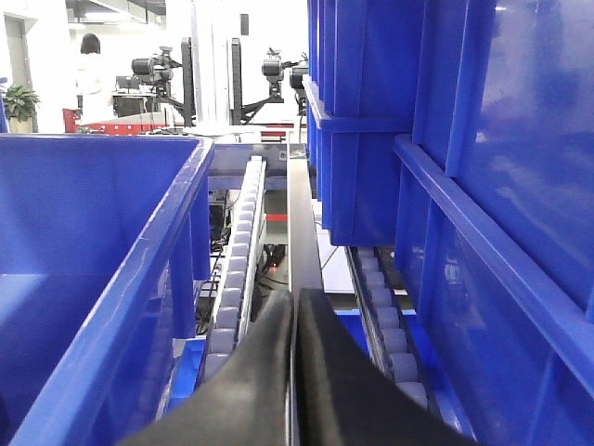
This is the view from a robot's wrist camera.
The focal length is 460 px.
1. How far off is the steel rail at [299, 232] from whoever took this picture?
Around 61.9 cm.
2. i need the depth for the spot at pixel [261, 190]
It's roughly 85.2 cm from the lens.
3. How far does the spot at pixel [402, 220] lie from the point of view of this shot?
51.8 cm, roughly.
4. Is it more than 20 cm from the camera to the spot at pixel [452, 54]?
Yes
